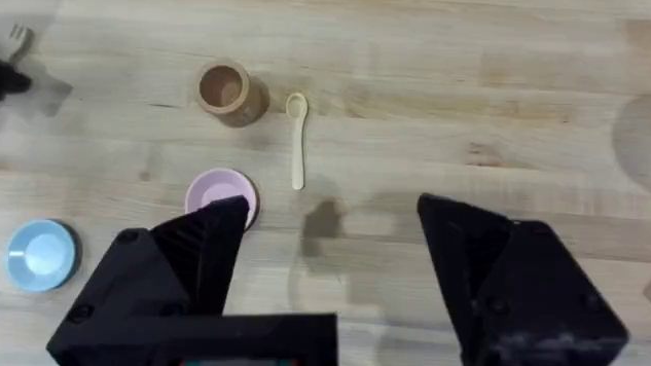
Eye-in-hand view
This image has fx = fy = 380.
distance from the surface at (55, 46) to the surface at (58, 38) is roughly 1.1 cm
The estimated depth of the surface at (55, 46) from the camera is 45.7 cm.
The camera is separated from the surface at (334, 206) by 41.9 cm.
In camera coordinates, the surface at (69, 76) has a depth of 45.2 cm.
